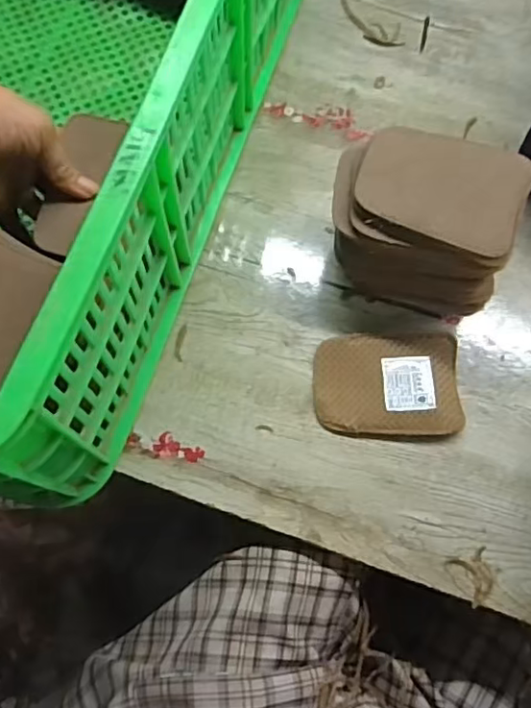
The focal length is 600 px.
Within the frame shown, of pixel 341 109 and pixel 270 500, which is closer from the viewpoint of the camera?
pixel 270 500

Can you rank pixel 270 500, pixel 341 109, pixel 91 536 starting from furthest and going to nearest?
pixel 91 536
pixel 341 109
pixel 270 500

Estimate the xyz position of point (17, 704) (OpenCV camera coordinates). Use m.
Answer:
(-0.388, 0.558, 0.899)

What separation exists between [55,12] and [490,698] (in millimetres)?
757

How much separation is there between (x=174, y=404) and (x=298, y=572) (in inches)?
6.58

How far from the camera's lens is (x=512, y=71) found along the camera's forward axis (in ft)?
2.024

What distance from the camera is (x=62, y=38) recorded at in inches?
24.62

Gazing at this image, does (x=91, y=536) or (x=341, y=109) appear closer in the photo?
(x=341, y=109)

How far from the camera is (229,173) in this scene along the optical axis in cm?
56.2

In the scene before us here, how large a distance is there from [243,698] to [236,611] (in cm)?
6.2

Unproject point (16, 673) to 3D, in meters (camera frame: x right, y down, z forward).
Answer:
(-0.393, 0.514, 0.913)

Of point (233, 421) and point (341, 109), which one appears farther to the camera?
point (341, 109)

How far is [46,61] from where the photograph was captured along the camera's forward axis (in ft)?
2.010

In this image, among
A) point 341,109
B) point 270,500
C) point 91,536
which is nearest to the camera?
point 270,500

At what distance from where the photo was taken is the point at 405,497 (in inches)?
18.17

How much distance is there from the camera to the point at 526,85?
60.5 centimetres

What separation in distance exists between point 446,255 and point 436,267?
16mm

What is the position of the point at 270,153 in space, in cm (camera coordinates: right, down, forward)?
(0.6, -18.4, 58.8)

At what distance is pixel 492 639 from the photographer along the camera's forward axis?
484 millimetres

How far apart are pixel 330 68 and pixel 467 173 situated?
23.8 cm

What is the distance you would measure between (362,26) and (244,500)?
0.496 m

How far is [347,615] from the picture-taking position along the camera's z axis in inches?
18.33

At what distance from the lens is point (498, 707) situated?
46.0 cm
